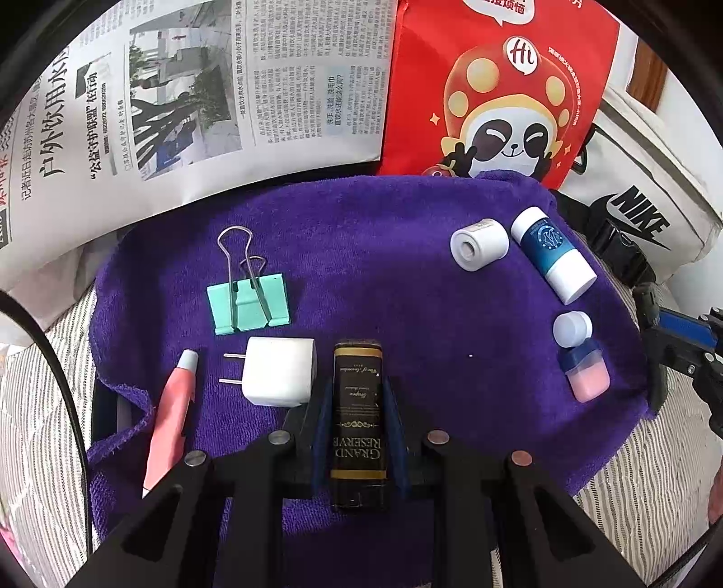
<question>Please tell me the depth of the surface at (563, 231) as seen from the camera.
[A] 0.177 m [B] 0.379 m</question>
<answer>A</answer>
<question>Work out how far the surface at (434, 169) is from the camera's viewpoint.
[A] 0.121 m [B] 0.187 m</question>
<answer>B</answer>
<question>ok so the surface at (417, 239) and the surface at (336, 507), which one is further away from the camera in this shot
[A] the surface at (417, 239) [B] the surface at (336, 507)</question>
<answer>A</answer>
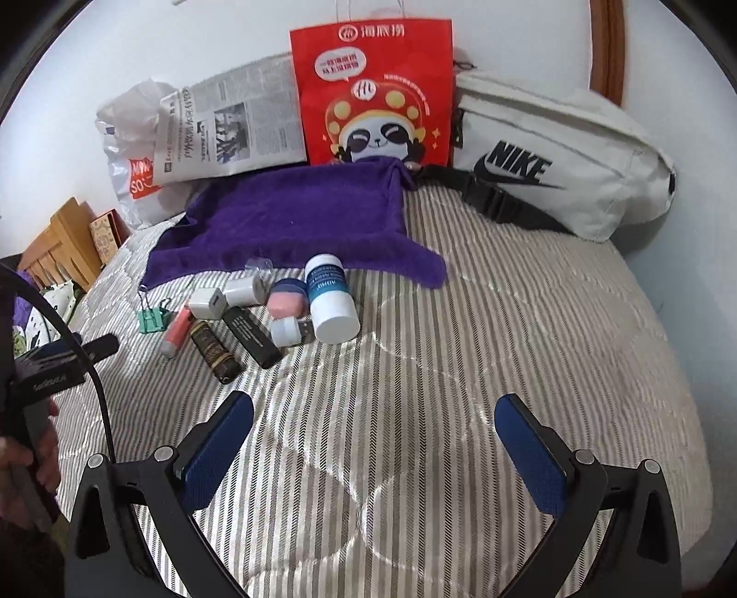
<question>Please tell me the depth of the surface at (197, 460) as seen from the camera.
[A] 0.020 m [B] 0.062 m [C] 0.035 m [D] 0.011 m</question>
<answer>B</answer>
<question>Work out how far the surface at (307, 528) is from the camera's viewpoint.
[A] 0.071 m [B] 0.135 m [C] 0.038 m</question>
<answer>B</answer>
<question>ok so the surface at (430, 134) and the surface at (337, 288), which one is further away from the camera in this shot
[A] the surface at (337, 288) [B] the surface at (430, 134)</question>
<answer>B</answer>
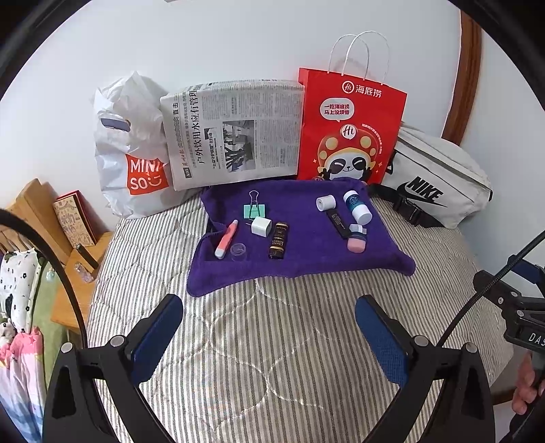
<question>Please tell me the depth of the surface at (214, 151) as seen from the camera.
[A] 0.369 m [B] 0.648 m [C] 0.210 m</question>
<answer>A</answer>
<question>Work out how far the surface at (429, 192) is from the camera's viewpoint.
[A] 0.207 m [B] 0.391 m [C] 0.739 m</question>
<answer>B</answer>
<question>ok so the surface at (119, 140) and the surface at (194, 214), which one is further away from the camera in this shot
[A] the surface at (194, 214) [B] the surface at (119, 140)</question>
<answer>A</answer>
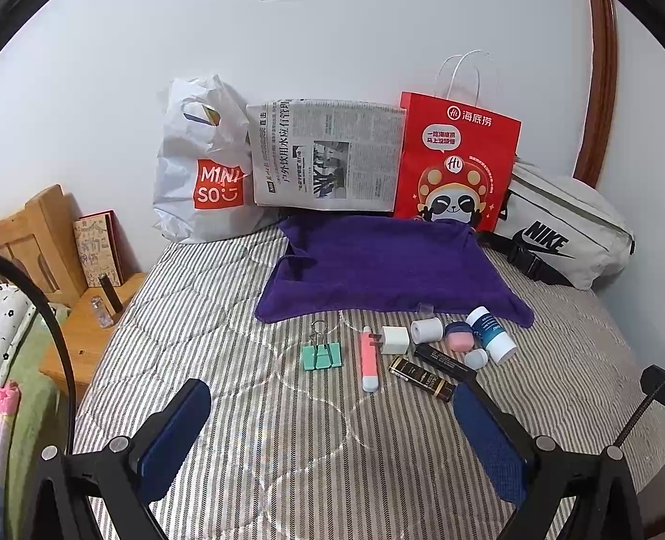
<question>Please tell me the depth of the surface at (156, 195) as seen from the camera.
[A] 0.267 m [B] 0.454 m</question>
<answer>B</answer>
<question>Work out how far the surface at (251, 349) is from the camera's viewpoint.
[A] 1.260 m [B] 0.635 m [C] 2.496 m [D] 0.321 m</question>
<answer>D</answer>
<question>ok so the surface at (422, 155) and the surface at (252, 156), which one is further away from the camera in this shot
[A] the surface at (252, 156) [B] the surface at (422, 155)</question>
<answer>B</answer>
